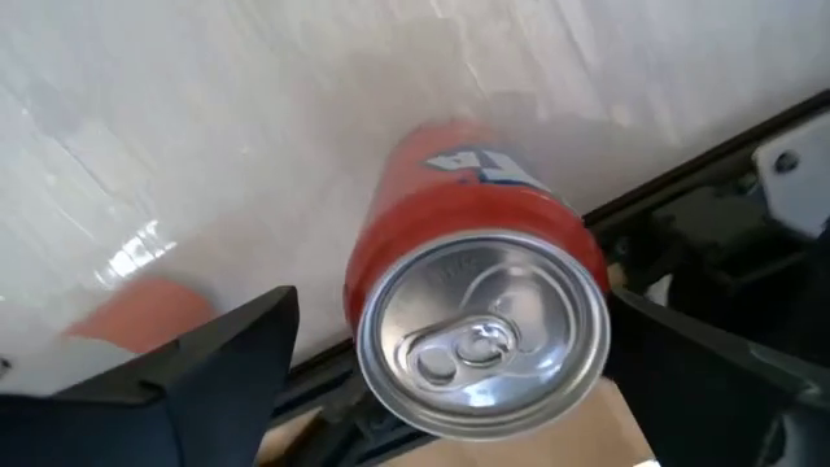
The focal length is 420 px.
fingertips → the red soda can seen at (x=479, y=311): 2.0 centimeters
